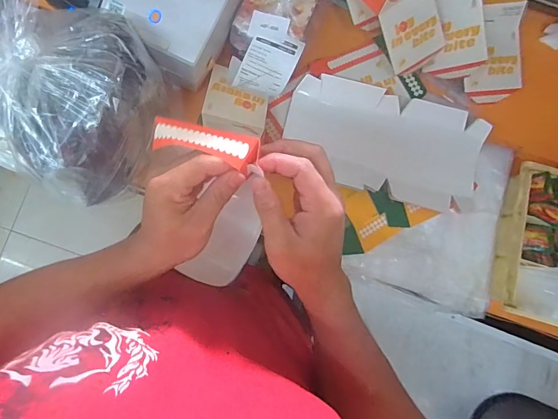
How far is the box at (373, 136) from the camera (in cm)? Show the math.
Opposite edges: (286, 114), (477, 167)
Physical size ≈ 33.0 cm
Apparent size = sqrt((477 - 286)^2 + (167 - 114)^2) = 198 px
Focal length ≈ 390 px
Distance = focal length * physical size / apparent size = 390 * 33.0 / 198 = 65.0 cm
